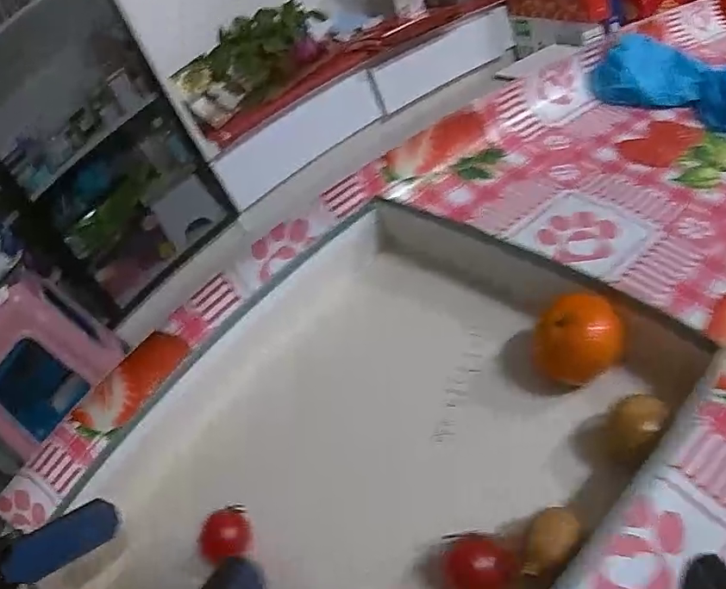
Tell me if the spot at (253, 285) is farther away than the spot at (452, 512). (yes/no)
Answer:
Yes.
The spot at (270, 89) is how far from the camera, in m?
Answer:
About 1.56 m.
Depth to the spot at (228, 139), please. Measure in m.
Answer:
1.43 m or so.
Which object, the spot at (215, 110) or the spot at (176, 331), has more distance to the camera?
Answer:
The spot at (215, 110), I'd say.
